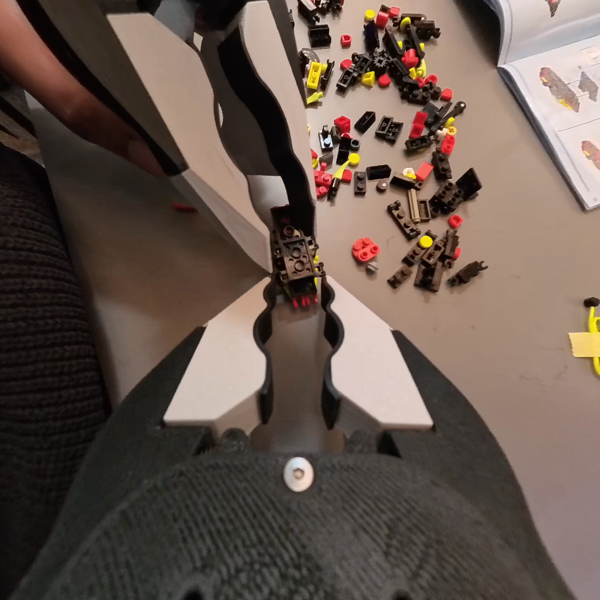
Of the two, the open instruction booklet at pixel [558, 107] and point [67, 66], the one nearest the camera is point [67, 66].
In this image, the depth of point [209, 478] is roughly 2 inches.
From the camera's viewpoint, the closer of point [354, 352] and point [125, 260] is point [354, 352].
